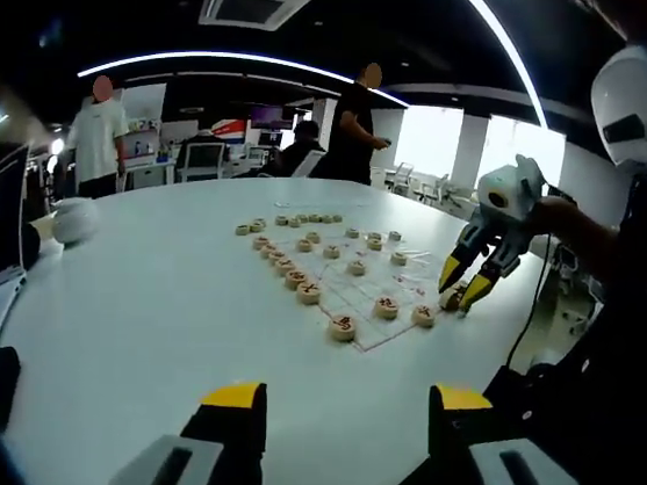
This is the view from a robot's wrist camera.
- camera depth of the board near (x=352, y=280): 0.312 m
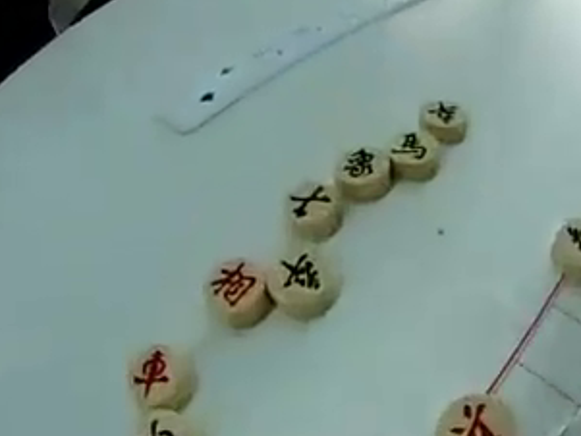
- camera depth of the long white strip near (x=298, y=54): 0.293 m
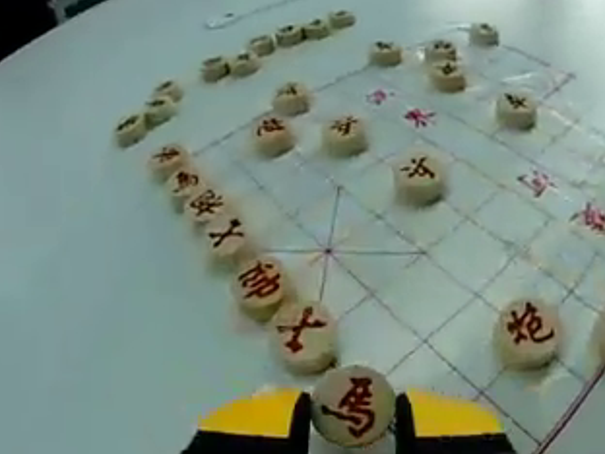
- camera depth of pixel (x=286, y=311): 0.157 m
